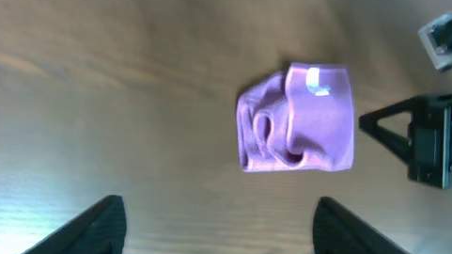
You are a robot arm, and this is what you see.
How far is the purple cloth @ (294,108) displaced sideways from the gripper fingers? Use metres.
With respect to the gripper tips, the lateral displacement of the purple cloth @ (294,108) is 0.098 metres to the right.

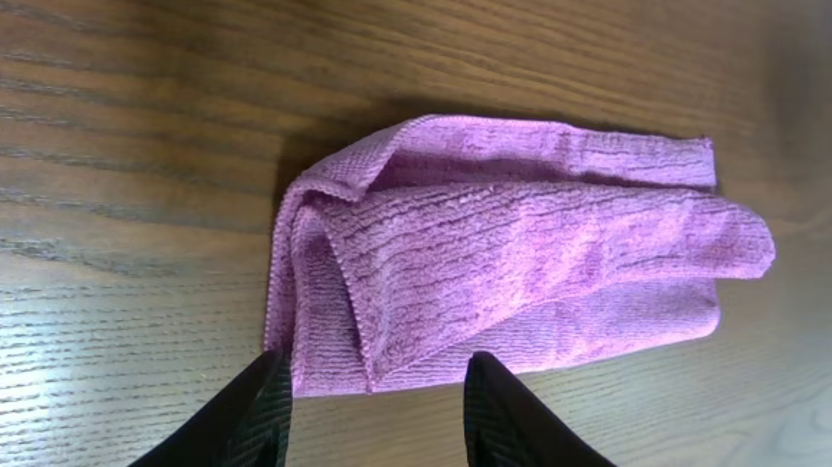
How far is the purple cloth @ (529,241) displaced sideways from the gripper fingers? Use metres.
With respect to the gripper tips, the lateral displacement of the purple cloth @ (529,241) is 0.072 metres to the right.

